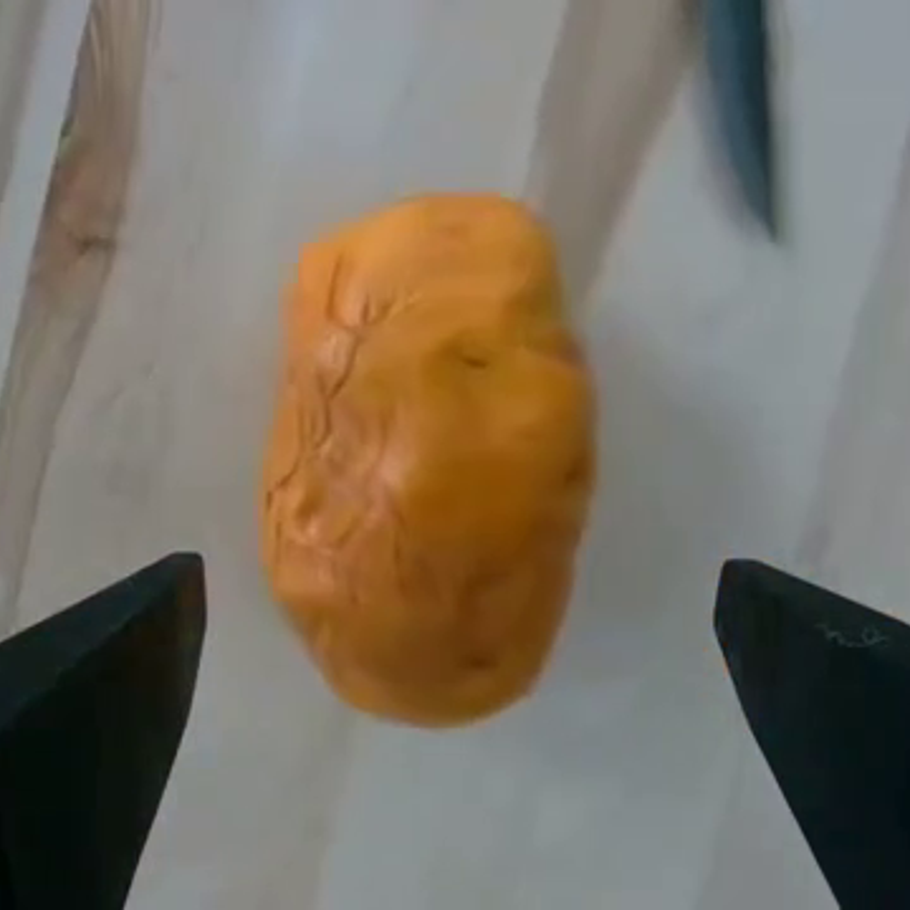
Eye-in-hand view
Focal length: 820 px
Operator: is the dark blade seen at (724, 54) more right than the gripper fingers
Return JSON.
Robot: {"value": true}
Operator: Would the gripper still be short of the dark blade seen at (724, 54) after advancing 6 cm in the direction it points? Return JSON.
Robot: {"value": true}
